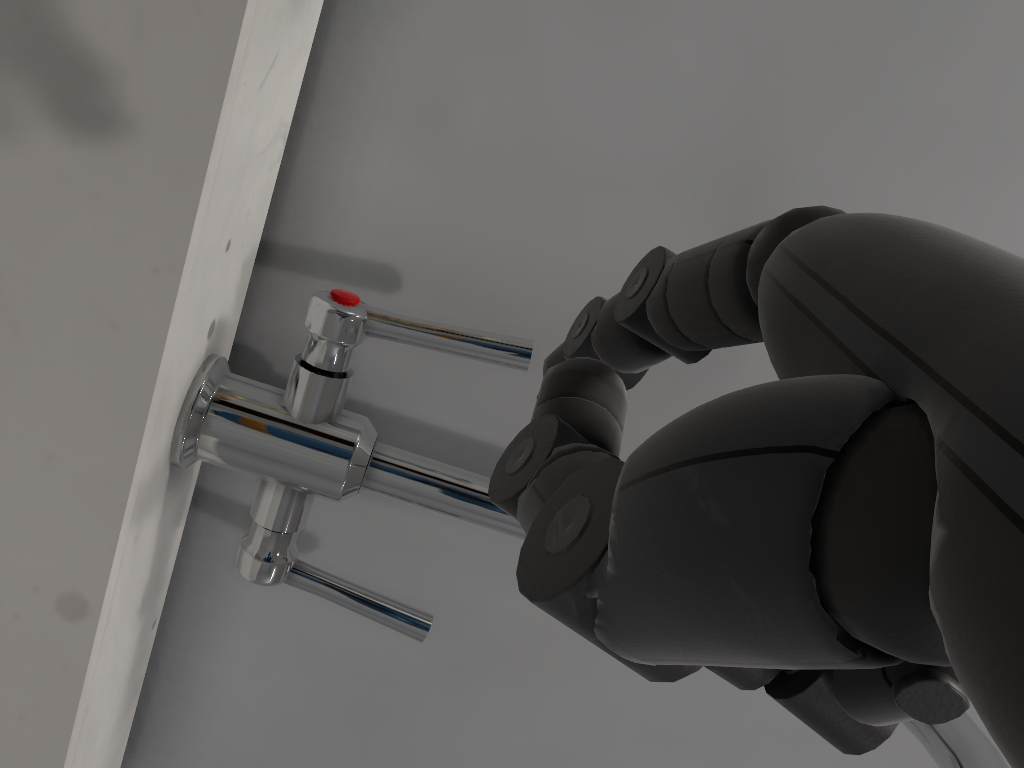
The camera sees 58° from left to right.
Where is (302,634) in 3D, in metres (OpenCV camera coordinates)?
(-0.121, 0.144, 0.526)

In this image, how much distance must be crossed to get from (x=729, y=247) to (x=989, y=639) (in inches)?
3.48

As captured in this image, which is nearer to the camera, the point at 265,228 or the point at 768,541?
the point at 768,541

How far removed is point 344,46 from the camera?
1.390 feet

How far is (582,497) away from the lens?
12.4cm

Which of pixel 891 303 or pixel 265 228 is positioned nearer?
pixel 891 303

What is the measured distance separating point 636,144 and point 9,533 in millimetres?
320

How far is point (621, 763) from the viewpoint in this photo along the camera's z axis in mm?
555

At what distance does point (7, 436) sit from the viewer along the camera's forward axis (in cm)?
34.7

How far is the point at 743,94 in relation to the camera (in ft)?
1.41

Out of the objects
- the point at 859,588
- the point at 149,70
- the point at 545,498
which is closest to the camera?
the point at 859,588

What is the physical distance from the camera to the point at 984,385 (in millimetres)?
77

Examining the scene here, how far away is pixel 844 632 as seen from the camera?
0.09 metres

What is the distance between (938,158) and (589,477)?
387 mm

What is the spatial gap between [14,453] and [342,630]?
0.23m

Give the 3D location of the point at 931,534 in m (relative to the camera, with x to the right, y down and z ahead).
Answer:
(0.036, 0.013, 0.077)

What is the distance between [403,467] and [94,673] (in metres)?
0.16

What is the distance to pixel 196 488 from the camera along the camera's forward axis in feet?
1.63

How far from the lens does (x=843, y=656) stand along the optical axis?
89 millimetres

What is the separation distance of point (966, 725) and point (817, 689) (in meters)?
0.29

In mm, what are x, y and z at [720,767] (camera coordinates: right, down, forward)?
(127, 233, 556)

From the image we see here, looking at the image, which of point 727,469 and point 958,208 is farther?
point 958,208

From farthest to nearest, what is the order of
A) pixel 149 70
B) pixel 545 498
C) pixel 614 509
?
pixel 149 70 > pixel 545 498 > pixel 614 509
